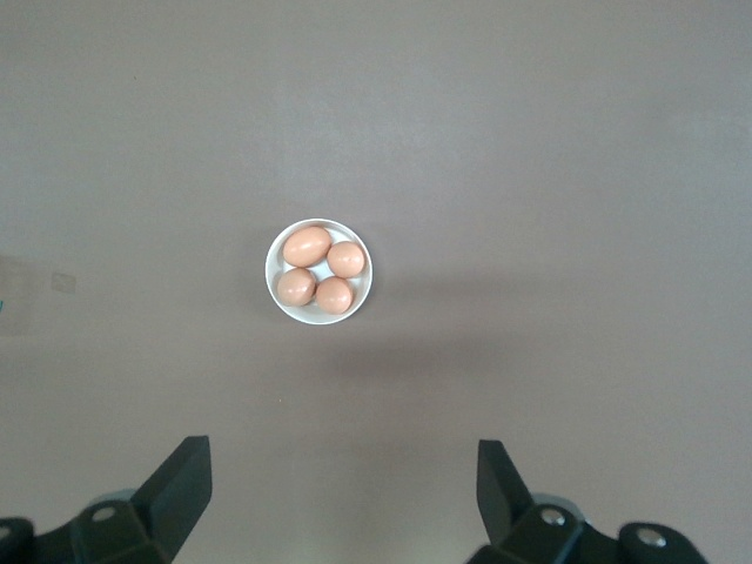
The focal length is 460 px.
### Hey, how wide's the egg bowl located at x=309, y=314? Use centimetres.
12.1 cm

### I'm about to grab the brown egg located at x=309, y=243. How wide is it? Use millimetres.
51 mm

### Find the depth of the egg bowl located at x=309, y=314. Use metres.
0.522 m

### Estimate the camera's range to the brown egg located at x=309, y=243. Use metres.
0.509 m

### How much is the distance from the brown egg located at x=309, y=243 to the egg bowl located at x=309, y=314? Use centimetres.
8.1 cm

